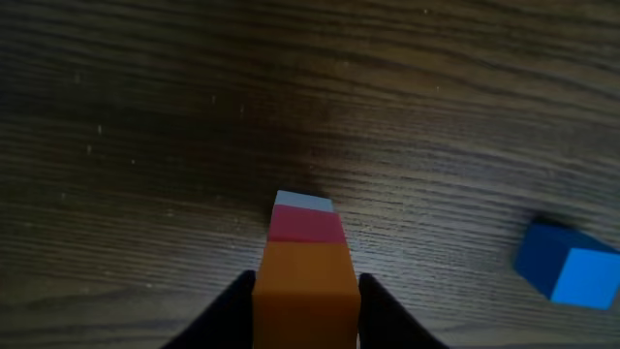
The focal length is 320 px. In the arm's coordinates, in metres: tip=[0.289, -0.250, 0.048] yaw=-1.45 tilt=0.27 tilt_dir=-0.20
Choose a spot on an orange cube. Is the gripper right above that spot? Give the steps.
Orange cube: pixel (305, 305)
Going straight down, the gripper lands at: (304, 291)
Offset right in the image ≈ 0.000 m
Offset up in the image ≈ 0.007 m (measured parallel to the ground, though from here the point appears below the landing spot)
Image right, in the arm's axes = (cos(yaw), sin(yaw)) = (cos(-1.45), sin(-1.45)) = (0.121, -0.993)
Image up, in the arm's axes = (-sin(yaw), cos(yaw)) = (0.993, 0.121)
Move = offset right × image right + offset up × image up = 0.000 × (0.121, -0.993) + 0.007 × (0.993, 0.121) = (0.007, 0.001) m
Goal = tip + move = (0.289, -0.250) + (0.007, 0.001) = (0.296, -0.249) m
Length of the move = √(0.007² + 0.001²) = 0.007 m
Lined up (within 0.02 m)? 0.007 < 0.02, so yes
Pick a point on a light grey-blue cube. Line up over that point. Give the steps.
Light grey-blue cube: pixel (304, 202)
Going straight down, the gripper lands at: (304, 291)
Offset right in the image ≈ 0.001 m
Offset up in the image ≈ 0.015 m
Image right, in the arm's axes = (cos(yaw), sin(yaw)) = (cos(-1.45), sin(-1.45)) = (0.121, -0.993)
Image up, in the arm's axes = (-sin(yaw), cos(yaw)) = (0.993, 0.121)
Move = offset right × image right + offset up × image up = 0.001 × (0.121, -0.993) + 0.015 × (0.993, 0.121) = (0.015, 0.001) m
Goal = tip + move = (0.289, -0.250) + (0.015, 0.001) = (0.304, -0.249) m
Length of the move = √(0.015² + 0.001²) = 0.015 m
Lined up before the move (within 0.02 m)? 0.015 < 0.02, so yes
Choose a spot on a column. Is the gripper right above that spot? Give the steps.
Column: pixel (307, 281)
Going straight down, the gripper lands at: (304, 291)
Offset right in the image ≈ 0.000 m
Offset up in the image ≈ 0.011 m
Image right, in the arm's axes = (cos(yaw), sin(yaw)) = (cos(-1.45), sin(-1.45)) = (0.121, -0.993)
Image up, in the arm's axes = (-sin(yaw), cos(yaw)) = (0.993, 0.121)
Move = offset right × image right + offset up × image up = 0.000 × (0.121, -0.993) + 0.011 × (0.993, 0.121) = (0.011, 0.001) m
Goal = tip + move = (0.289, -0.250) + (0.011, 0.001) = (0.300, -0.249) m
Length of the move = √(0.011² + 0.001²) = 0.011 m
Lined up (within 0.02 m)? 0.011 < 0.02, so yes
